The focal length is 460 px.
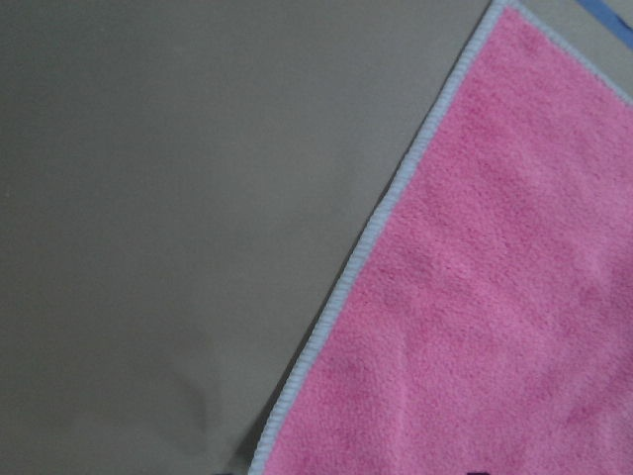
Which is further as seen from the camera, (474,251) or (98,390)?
(474,251)

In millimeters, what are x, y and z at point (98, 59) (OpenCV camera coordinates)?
(-81, -67, 170)

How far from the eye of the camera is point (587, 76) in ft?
0.729

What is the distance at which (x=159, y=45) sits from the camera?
0.175 metres

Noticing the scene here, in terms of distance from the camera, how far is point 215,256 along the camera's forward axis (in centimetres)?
17.8

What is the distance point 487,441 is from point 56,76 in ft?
0.742

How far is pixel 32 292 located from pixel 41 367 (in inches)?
1.05

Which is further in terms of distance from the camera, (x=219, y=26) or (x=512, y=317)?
(x=512, y=317)

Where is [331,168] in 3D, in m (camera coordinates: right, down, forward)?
(0.006, -0.029, 0.190)

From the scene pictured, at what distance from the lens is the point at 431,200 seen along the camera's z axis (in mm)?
198

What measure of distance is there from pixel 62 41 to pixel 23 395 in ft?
0.419

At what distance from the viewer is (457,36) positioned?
0.676 ft

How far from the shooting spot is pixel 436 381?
0.639 ft

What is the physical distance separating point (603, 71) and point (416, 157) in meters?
0.112

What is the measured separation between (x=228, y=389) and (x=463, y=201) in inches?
4.96

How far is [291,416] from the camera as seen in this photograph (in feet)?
0.589

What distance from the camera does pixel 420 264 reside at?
195mm

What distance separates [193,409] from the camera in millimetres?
174

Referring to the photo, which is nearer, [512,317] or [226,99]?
[226,99]

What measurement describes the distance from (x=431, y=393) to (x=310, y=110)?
129mm

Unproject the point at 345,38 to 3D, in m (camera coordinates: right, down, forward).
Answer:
(0.012, -0.085, 0.193)
